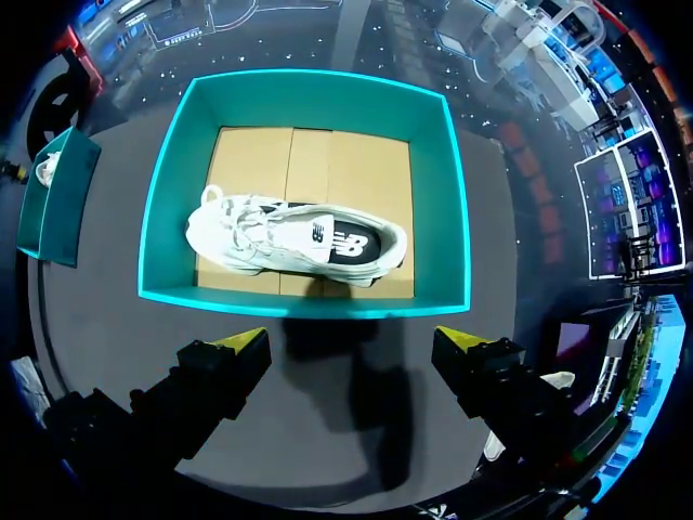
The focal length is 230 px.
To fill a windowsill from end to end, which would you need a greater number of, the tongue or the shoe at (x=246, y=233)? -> the tongue
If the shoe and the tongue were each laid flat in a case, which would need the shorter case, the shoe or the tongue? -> the tongue
